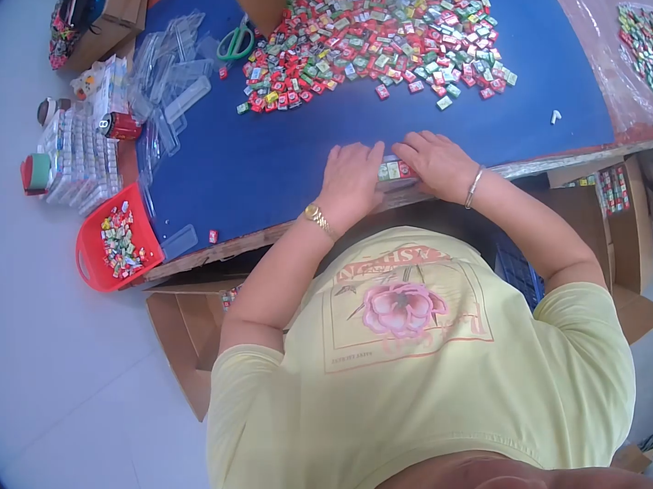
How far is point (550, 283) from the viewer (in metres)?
0.304

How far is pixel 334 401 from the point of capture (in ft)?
0.616

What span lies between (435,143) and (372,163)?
0.094m

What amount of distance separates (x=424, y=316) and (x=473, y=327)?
4.4 cm

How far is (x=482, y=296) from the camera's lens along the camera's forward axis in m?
0.229

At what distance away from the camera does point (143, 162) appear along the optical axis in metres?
0.588

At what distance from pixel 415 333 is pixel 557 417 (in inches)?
5.50

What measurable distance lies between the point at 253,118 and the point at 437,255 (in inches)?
16.71

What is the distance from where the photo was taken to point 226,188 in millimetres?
547

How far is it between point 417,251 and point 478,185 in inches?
4.48

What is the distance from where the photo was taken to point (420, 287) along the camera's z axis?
0.823ft

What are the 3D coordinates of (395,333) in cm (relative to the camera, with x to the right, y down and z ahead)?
(5.7, 7.6, 22.7)

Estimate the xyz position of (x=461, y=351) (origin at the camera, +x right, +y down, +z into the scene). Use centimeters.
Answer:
(10.2, 8.4, 19.1)

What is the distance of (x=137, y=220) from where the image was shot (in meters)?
0.625

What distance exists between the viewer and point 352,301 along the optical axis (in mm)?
268

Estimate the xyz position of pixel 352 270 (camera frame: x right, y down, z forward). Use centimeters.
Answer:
(3.3, 3.3, 35.6)

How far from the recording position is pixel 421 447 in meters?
0.138
